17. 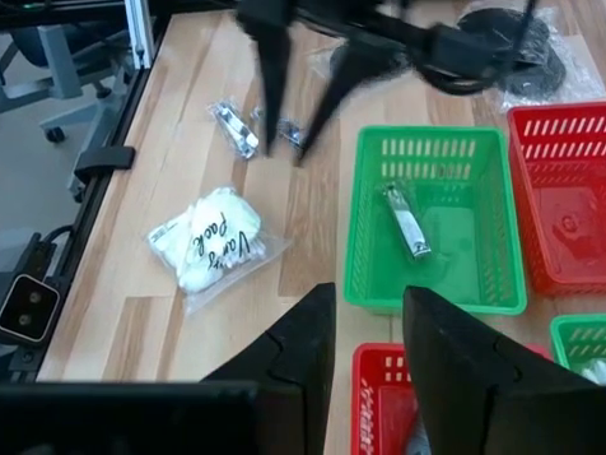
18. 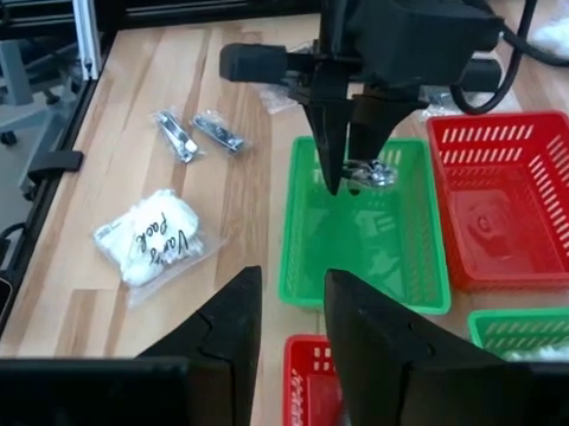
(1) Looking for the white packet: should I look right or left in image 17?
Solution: left
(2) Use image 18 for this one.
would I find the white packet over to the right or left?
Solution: left
